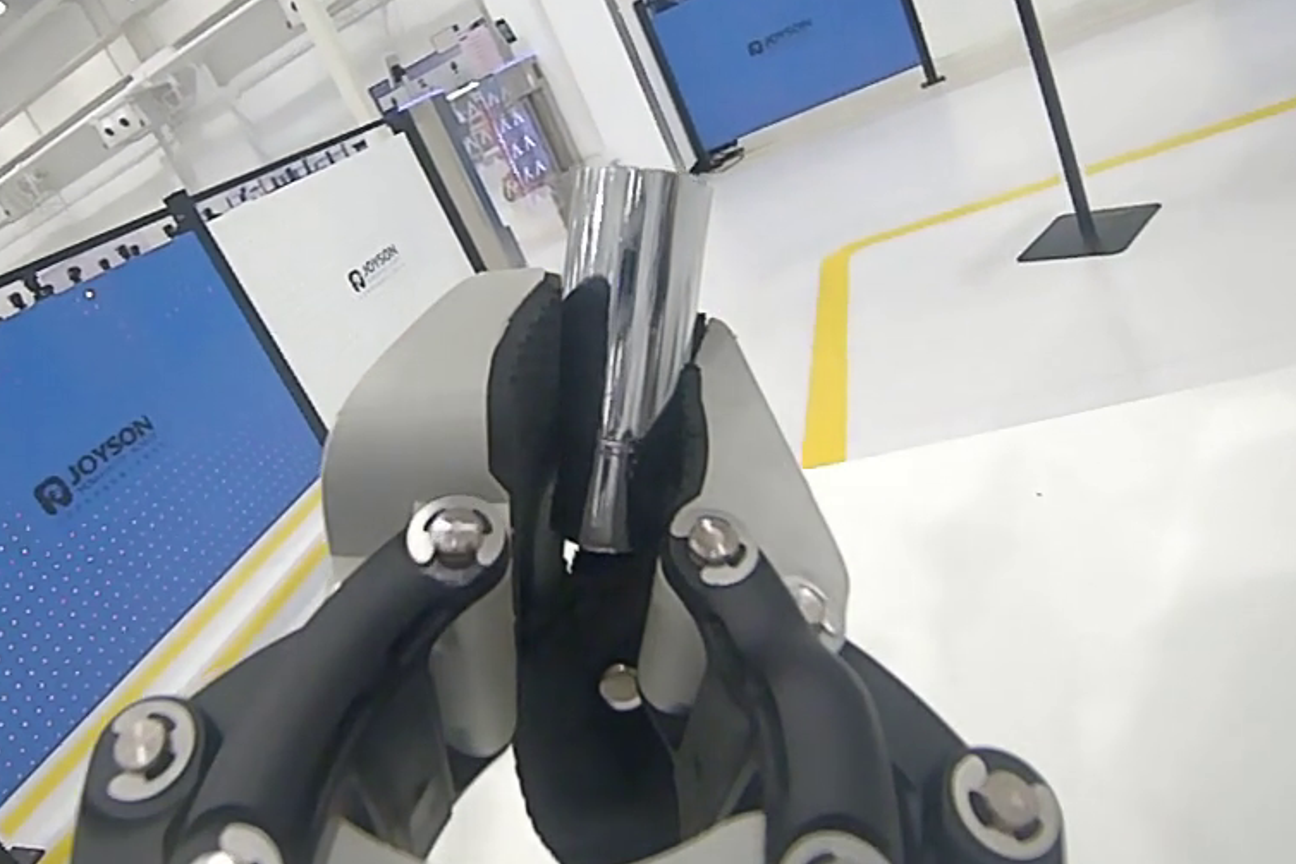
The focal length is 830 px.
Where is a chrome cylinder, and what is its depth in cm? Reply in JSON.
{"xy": [631, 272], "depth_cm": 10.8}
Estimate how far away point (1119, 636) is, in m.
0.40
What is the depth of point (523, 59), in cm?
496.9
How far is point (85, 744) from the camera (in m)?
2.10
